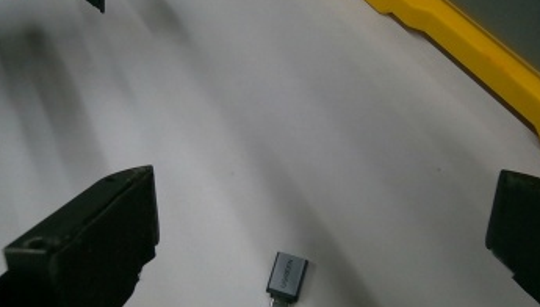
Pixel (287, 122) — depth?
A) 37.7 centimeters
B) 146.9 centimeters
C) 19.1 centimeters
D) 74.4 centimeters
C) 19.1 centimeters
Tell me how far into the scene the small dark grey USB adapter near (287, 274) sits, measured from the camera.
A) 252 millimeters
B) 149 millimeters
B) 149 millimeters
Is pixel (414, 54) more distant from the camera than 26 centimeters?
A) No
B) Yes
A) No
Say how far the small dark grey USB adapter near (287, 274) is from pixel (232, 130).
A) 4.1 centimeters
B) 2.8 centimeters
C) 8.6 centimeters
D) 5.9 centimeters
C) 8.6 centimeters
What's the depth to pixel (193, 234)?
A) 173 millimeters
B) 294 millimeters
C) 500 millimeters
A) 173 millimeters
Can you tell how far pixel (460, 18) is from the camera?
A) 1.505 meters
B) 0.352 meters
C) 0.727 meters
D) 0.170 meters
D) 0.170 meters
